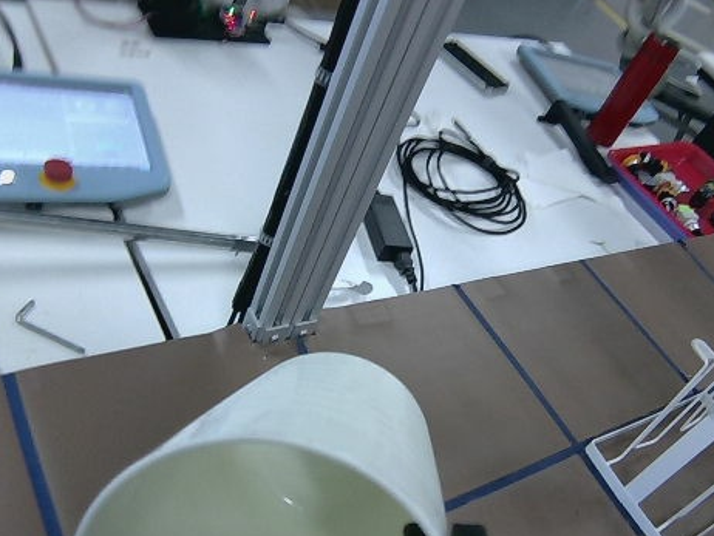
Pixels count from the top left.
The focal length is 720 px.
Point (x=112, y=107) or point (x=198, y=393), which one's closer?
Point (x=198, y=393).
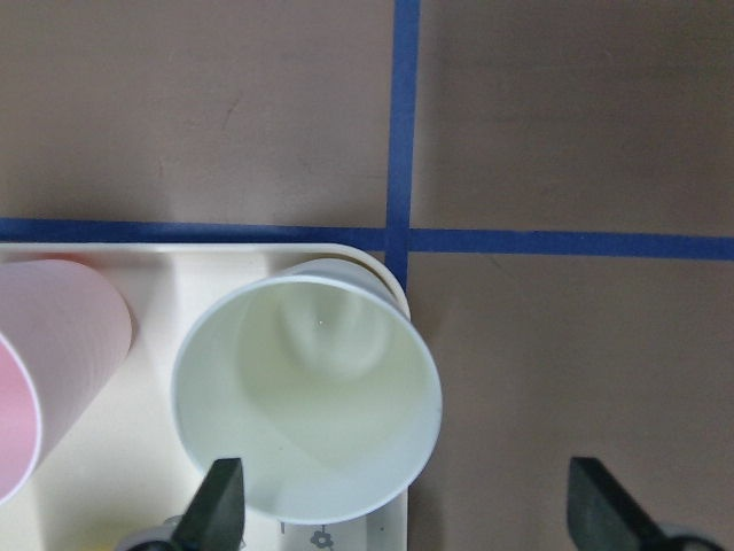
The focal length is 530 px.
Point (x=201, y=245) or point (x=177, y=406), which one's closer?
Point (x=177, y=406).
